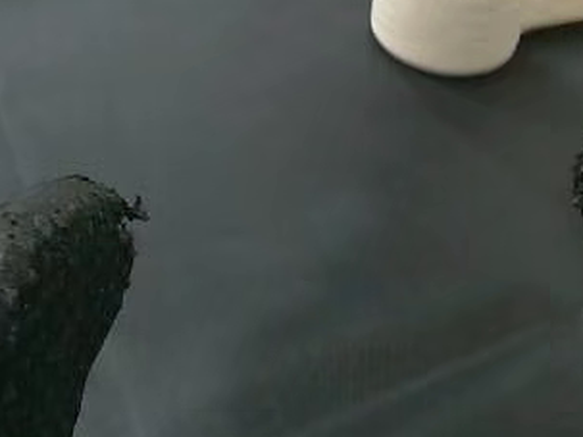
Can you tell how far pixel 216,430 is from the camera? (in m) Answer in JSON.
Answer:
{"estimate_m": 0.169}
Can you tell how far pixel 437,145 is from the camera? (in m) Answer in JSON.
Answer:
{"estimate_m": 0.232}
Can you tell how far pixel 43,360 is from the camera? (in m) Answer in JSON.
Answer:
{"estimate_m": 0.075}
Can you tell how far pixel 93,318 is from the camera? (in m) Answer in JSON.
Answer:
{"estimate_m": 0.089}
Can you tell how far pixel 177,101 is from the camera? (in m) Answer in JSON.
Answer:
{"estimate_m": 0.239}
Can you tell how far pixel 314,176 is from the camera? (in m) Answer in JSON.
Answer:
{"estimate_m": 0.220}
